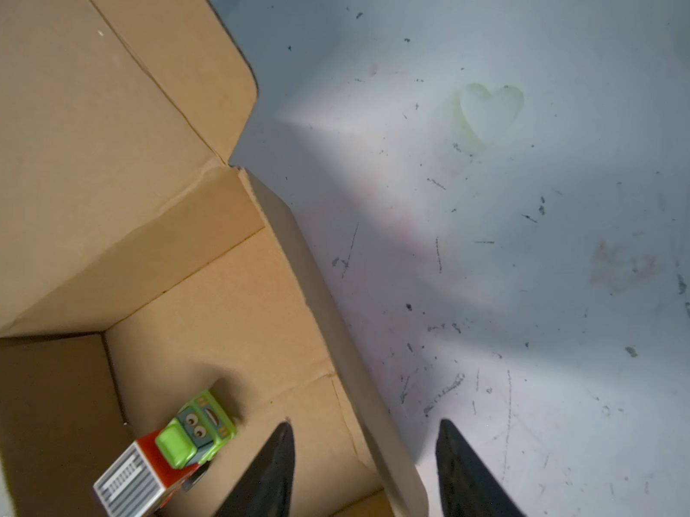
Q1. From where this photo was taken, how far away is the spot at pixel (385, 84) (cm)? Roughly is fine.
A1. About 18 cm.

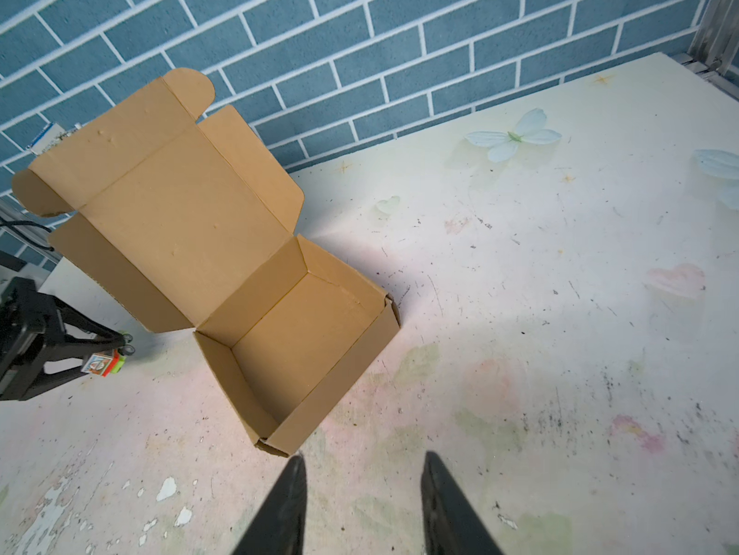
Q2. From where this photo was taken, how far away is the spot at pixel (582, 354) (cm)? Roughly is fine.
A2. About 26 cm.

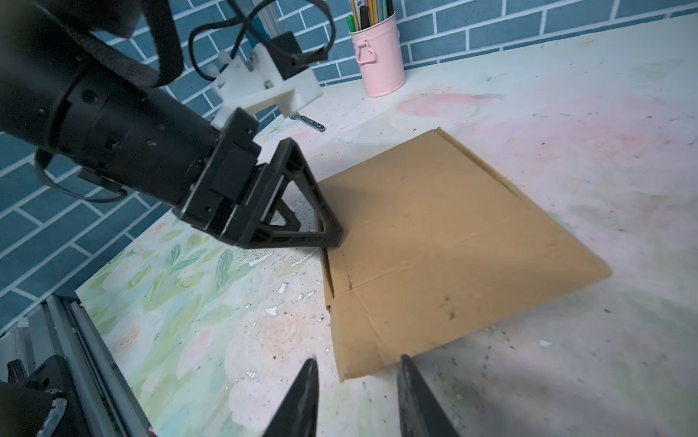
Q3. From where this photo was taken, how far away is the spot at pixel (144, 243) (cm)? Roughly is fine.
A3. About 46 cm.

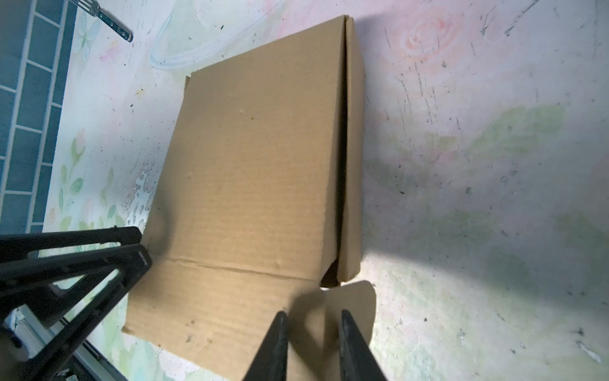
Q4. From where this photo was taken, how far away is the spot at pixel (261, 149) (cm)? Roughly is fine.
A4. About 13 cm.

